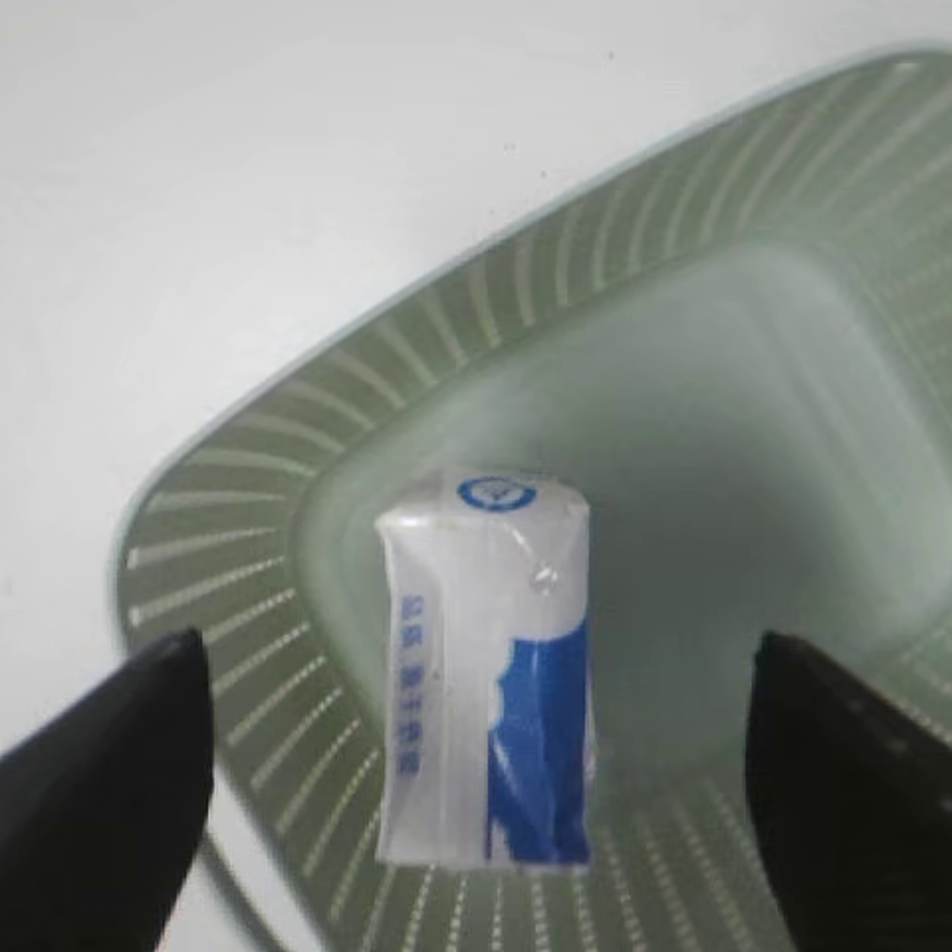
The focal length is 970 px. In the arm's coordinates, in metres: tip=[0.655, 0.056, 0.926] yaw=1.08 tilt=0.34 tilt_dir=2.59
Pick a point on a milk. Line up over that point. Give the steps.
Milk: pixel (484, 675)
Spot straight below the gripper: (469, 627)
Error right in the picture ≈ 0.003 m
Error up in the picture ≈ -0.008 m
Picture right, in the arm's axes = (cos(yaw), sin(yaw)) = (cos(1.08), sin(1.08)) = (0.471, 0.882)
Picture up, in the arm's axes = (-sin(yaw), cos(yaw)) = (-0.882, 0.471)
Move = error right · picture right + error up · picture up = 0.003 · (0.471, 0.882) + (-0.008) · (-0.882, 0.471) = (0.008, -0.001) m
Goal = tip + move = (0.655, 0.056) + (0.008, -0.001) = (0.663, 0.055) m
Length of the move = √(0.008² + (-0.001)²) = 0.008 m
Lined up to begin with (within 0.02 m)? 0.008 < 0.02, so yes
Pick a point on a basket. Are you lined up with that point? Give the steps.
Basket: pixel (776, 238)
Spot straight below the gripper: (469, 627)
Error right in the picture ≈ 0.085 m
Error up in the picture ≈ 0.087 m
Picture right, in the arm's axes = (cos(yaw), sin(yaw)) = (cos(1.08), sin(1.08)) = (0.471, 0.882)
Picture up, in the arm's axes = (-sin(yaw), cos(yaw)) = (-0.882, 0.471)
Move = error right · picture right + error up · picture up = 0.085 · (0.471, 0.882) + 0.087 · (-0.882, 0.471) = (-0.037, 0.116) m
Goal = tip + move = (0.655, 0.056) + (-0.037, 0.116) = (0.618, 0.172) m
Length of the move = √((-0.037)² + 0.116²) = 0.122 m
Lined up (within 0.02 m)? 0.122 ≥ 0.02, so no
